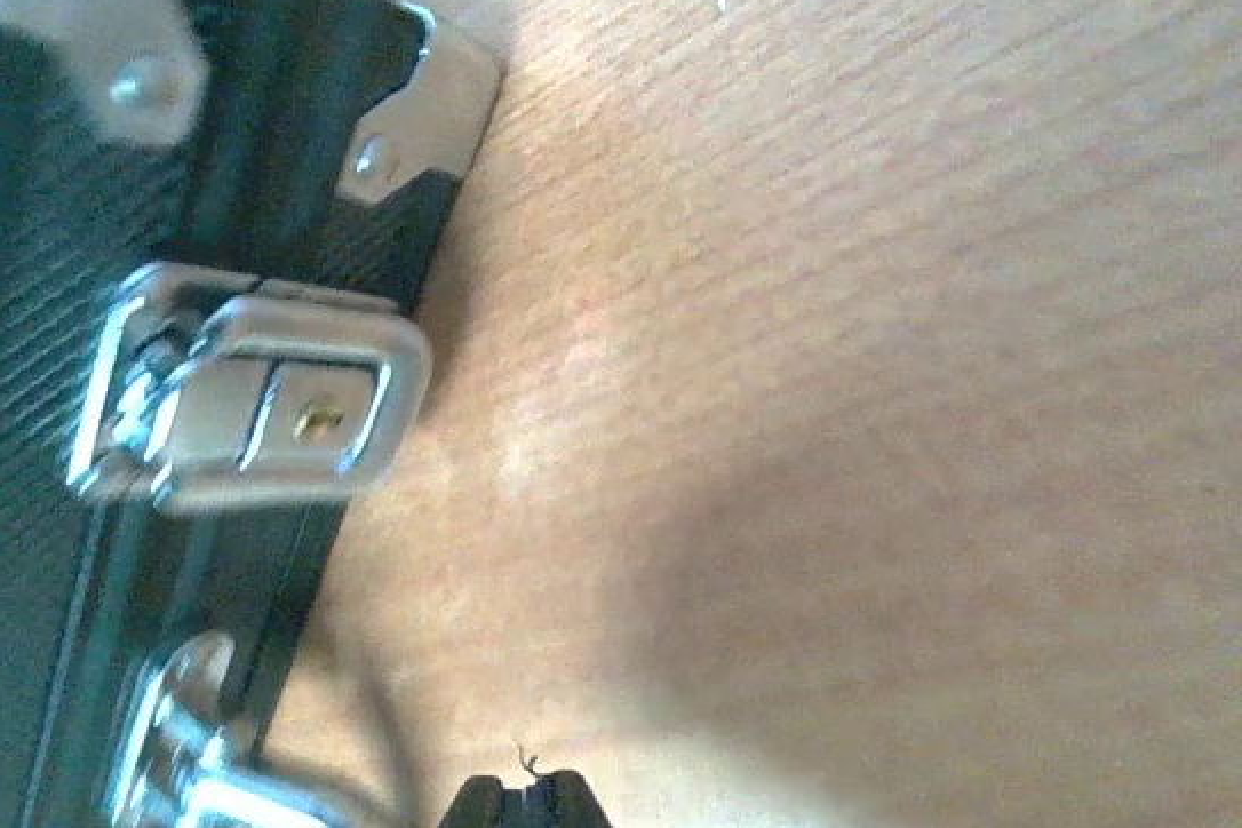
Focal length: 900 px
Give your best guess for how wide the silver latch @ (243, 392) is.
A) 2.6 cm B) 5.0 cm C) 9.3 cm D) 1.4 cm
A
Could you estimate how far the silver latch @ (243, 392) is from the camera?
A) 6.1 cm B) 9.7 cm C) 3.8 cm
B
